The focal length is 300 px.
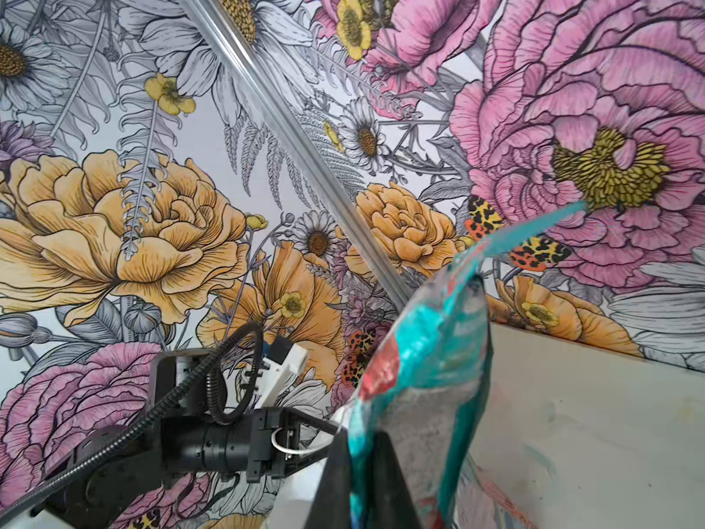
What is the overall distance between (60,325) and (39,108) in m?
0.292

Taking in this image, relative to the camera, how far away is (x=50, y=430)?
45.8cm

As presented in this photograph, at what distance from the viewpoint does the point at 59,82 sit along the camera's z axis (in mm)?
450

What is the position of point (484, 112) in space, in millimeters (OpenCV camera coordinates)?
(157, -167, 355)

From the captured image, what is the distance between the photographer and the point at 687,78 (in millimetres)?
232

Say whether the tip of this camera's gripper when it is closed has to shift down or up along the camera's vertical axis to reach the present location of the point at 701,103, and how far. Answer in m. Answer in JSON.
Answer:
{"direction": "up", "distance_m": 0.175}

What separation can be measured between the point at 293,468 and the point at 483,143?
1.395ft

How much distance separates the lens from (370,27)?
0.385 m

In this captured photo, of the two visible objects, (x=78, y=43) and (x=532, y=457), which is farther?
(x=78, y=43)

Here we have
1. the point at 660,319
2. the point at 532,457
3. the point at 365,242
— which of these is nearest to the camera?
the point at 660,319

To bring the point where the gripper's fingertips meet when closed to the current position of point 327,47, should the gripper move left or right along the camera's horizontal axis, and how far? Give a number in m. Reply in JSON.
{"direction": "left", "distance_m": 0.037}

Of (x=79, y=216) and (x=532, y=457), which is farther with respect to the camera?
(x=79, y=216)

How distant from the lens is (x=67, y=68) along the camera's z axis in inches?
17.89

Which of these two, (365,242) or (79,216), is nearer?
(79,216)

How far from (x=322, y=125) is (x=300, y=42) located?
0.415 ft

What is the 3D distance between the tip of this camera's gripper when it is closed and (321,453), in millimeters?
275

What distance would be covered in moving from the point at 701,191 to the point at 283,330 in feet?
2.109

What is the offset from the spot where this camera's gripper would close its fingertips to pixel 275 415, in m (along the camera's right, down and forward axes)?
(-0.084, 0.097, 0.222)

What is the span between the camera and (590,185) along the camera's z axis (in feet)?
1.068

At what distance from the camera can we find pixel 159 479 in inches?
11.14

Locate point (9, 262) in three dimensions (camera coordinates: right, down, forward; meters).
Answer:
(-0.478, -0.003, 0.430)

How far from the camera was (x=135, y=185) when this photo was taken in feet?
1.650

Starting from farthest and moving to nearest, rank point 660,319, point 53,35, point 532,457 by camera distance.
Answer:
point 53,35 → point 532,457 → point 660,319

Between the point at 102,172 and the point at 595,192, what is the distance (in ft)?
2.225

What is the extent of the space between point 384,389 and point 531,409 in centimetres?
50.4

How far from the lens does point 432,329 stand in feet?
0.287

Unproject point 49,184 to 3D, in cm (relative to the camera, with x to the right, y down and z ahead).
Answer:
(-43.7, -10.8, 44.8)
